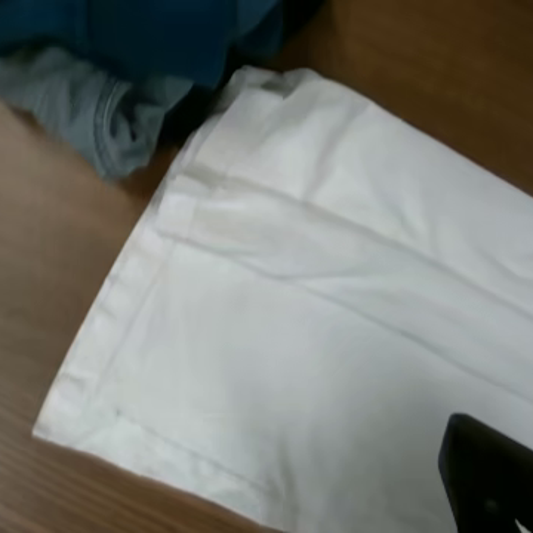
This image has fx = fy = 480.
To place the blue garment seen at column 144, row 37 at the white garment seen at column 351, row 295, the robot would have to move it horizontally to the right in the image.
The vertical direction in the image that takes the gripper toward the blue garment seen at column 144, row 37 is up.
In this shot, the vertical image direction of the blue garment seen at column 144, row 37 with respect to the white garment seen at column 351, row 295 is up.
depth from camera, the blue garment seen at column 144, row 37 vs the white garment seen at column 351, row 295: closer
